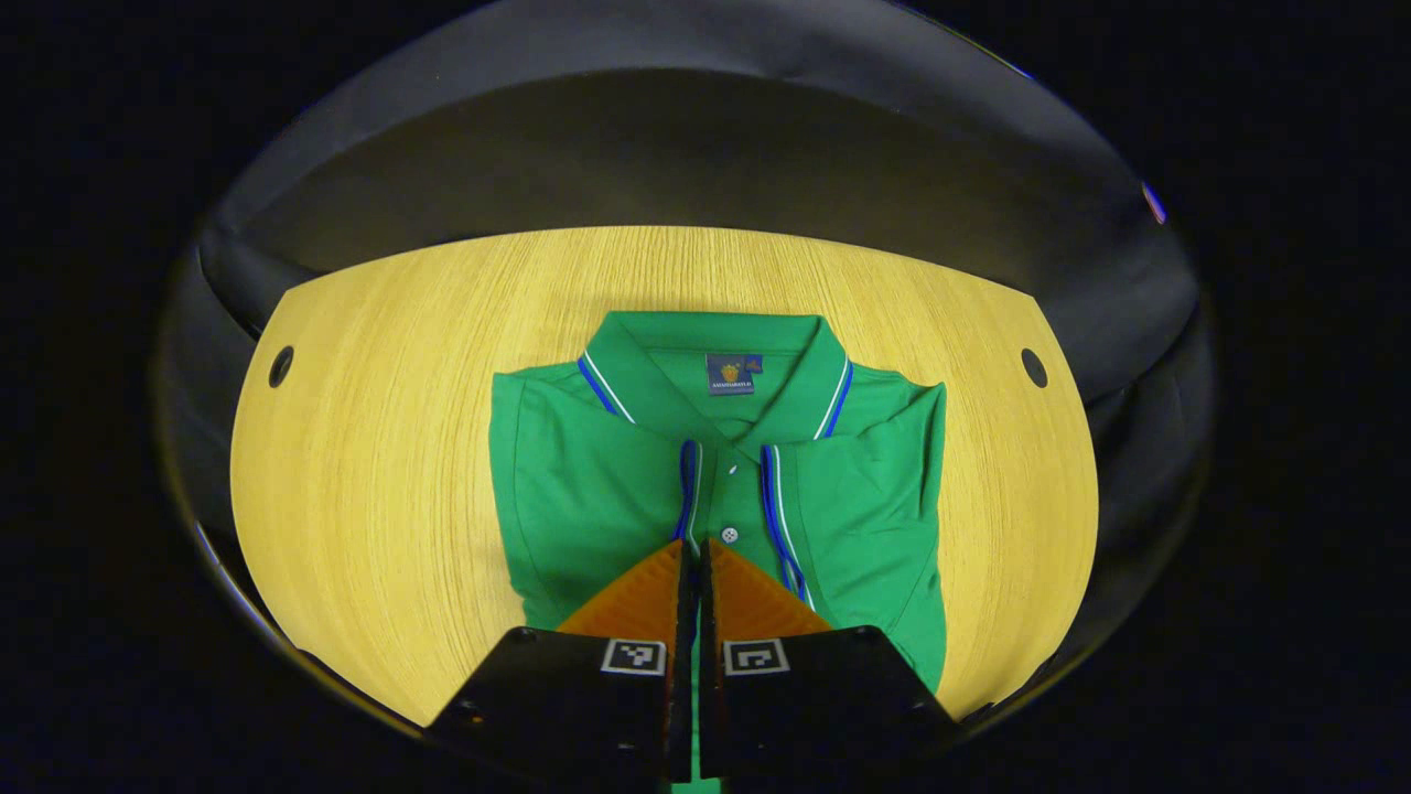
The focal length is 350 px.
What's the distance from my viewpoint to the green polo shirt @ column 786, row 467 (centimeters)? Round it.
That's 19 centimeters.
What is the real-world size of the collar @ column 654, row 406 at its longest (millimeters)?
Around 150 millimeters long.
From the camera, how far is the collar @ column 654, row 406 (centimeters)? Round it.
About 20 centimeters from the camera.
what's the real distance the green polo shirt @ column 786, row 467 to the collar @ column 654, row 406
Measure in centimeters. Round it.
Looks like 8 centimeters.
